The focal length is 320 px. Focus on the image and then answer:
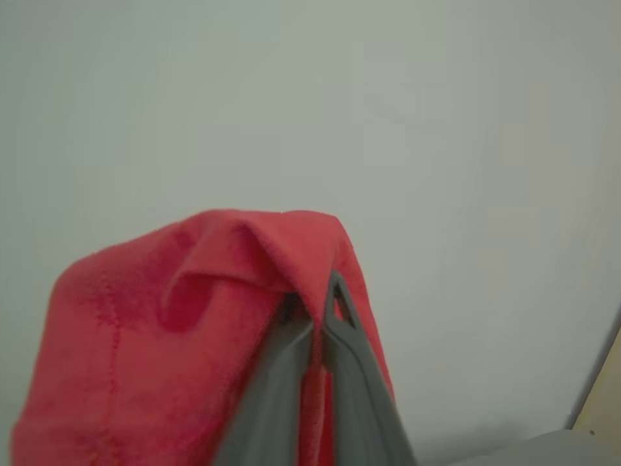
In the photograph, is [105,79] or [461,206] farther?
[461,206]

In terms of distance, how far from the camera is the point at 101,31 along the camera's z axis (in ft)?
1.028

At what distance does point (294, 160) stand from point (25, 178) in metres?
0.280

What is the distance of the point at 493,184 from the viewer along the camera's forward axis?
0.485 metres

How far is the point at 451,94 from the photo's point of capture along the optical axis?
41.4 centimetres

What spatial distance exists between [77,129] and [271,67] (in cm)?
20.7

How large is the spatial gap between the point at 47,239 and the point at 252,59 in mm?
294

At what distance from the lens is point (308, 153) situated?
39.5 centimetres

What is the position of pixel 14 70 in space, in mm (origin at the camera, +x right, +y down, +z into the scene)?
(-282, -155, 304)

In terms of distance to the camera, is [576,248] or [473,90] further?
[576,248]

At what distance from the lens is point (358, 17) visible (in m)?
0.369

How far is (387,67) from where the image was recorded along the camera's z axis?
383mm

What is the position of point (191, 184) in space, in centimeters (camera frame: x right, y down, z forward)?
(-13.6, -5.5, 36.9)

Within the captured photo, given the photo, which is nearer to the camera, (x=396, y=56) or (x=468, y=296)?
(x=396, y=56)

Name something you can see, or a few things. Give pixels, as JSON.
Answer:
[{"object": "red garment", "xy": [167, 323]}]

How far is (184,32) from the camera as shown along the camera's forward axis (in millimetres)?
334

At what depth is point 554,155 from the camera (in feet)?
1.617

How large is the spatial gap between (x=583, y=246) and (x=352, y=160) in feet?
1.726
